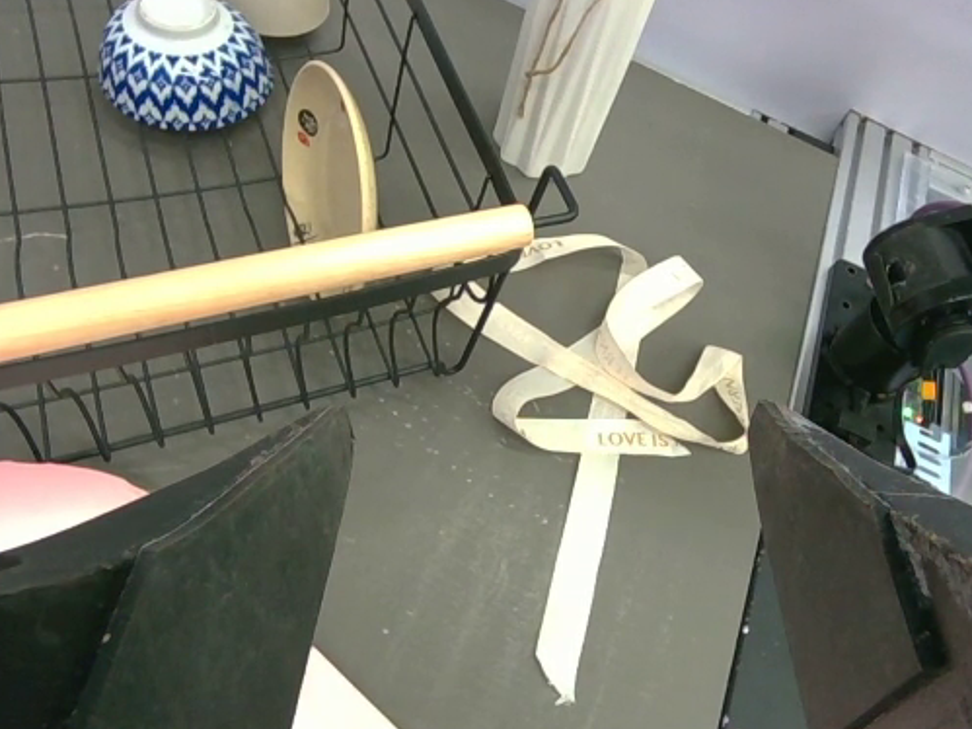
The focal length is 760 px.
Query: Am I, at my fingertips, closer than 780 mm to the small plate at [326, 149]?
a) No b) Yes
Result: b)
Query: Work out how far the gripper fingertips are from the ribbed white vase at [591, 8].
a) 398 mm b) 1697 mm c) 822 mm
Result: a)
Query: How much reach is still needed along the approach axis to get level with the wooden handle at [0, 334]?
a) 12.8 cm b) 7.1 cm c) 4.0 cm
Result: b)
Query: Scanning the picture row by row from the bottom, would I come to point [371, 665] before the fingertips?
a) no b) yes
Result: b)
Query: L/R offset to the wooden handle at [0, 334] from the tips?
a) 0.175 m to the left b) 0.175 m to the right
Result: a)
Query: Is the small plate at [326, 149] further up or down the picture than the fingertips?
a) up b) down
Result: a)
